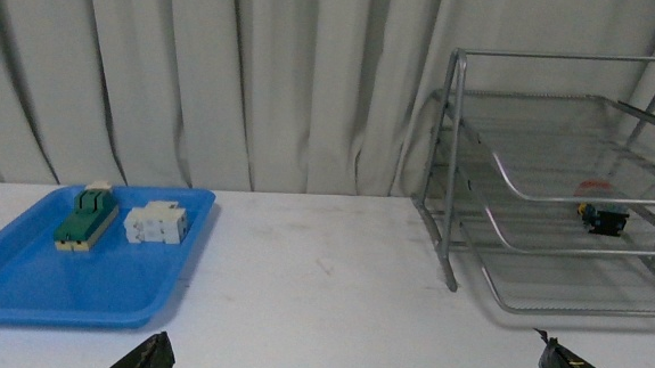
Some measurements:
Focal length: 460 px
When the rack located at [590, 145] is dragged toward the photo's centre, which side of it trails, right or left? right
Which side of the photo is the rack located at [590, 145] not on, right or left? left
